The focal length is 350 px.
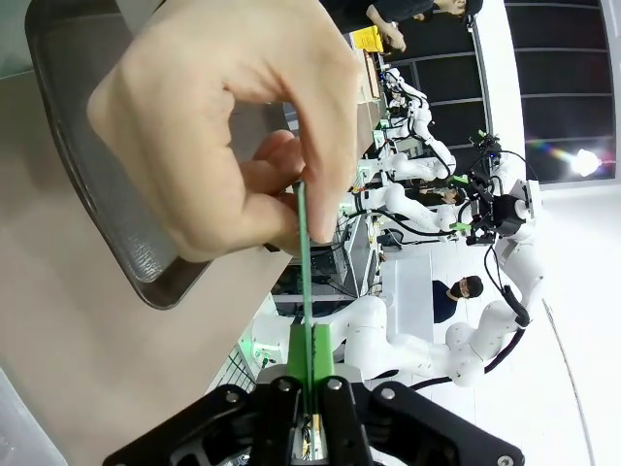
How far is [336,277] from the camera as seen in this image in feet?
7.204

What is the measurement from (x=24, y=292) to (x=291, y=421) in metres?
0.387

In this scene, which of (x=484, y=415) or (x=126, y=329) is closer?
(x=126, y=329)

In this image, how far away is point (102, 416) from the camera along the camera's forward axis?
0.374 m

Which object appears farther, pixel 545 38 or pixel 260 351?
pixel 545 38

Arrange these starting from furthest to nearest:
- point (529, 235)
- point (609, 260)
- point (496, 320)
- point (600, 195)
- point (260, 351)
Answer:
1. point (600, 195)
2. point (609, 260)
3. point (260, 351)
4. point (496, 320)
5. point (529, 235)

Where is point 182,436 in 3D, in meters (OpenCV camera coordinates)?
(-0.034, 0.054, 0.079)

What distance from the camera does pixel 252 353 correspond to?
990 mm

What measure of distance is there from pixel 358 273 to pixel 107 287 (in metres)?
1.916

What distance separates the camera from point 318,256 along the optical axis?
210.4 cm

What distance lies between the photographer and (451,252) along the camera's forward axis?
4.490 m

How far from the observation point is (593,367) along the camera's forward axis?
2372 millimetres

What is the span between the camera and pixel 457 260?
4340 millimetres

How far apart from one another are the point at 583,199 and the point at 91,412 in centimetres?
632.7

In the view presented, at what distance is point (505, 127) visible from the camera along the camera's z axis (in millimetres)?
5029

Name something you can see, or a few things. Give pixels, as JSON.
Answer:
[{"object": "PCB", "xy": [303, 257]}]

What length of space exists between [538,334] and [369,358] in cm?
308.2

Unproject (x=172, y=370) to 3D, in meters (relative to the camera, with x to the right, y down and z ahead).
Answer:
(-0.233, 0.223, 0.526)
